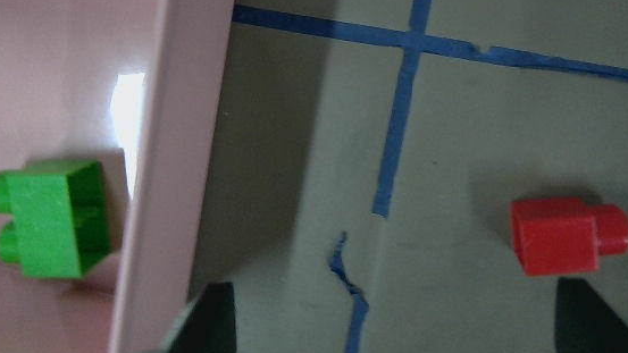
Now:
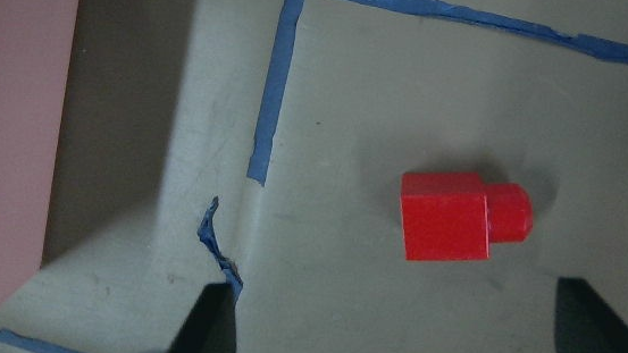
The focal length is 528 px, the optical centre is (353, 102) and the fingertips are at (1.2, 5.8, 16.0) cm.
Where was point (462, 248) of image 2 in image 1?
[574, 263]
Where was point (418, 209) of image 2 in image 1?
[536, 232]
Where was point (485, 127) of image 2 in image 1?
[579, 158]
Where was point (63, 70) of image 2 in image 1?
[211, 133]
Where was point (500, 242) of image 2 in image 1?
[604, 255]
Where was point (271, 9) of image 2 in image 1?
[391, 69]
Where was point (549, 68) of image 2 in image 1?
out of view
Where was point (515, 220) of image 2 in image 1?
[617, 237]
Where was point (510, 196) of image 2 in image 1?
[611, 216]
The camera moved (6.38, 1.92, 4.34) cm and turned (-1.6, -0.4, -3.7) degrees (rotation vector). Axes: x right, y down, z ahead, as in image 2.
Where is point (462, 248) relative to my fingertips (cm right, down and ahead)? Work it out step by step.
In image 1: (574, 263)
Lens distortion: small
Without the rotation = (574, 263) rotated by (1.6, 0.4, 3.7) degrees = (566, 261)
Disparity in x = 566 - 462 = 104 px
Pixels from centre = 566 - 353 = 213 px
Depth = (focal length · move right - pixels from centre · move ahead) / disparity = (528 · 6.38 - 213 · 4.34) / 104 = (3368.64 - 924.42) / 104 = 2444.22 / 104 = 23.5 cm
Right of the camera = (x - centre x) · depth / focal length = (462 - 353) · 23.5 / 528 = 4.9 cm
Down from the camera = (y - centre y) · depth / focal length = (248 - 102) · 23.5 / 528 = 6.5 cm
Offset = (right, down, depth) - fingertips = (4.9, 6.5, 23.5) - (1.2, 5.8, 16.0) = (3.7, 0.7, 7.5) cm
Is that point where the fingertips would close? no
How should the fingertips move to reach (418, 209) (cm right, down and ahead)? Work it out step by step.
In image 1: (536, 232)
Lens distortion: small
Without the rotation = (536, 232) rotated by (1.6, 0.4, 3.7) degrees = (531, 228)
Disparity in x = 531 - 418 = 113 px
Pixels from centre = 531 - 353 = 178 px
Depth = (focal length · move right - pixels from centre · move ahead) / disparity = (528 · 6.38 - 178 · 4.34) / 113 = (3368.64 - 772.52) / 113 = 2596.12 / 113 = 23.0 cm
Right of the camera = (x - centre x) · depth / focal length = (418 - 353) · 23.0 / 528 = 2.8 cm
Down from the camera = (y - centre y) · depth / focal length = (209 - 102) · 23.0 / 528 = 4.7 cm
Offset = (right, down, depth) - fingertips = (2.8, 4.7, 23.0) - (1.2, 5.8, 16.0) = (1.6, -1.1, 7.0) cm
Is that point where the fingertips would close? no
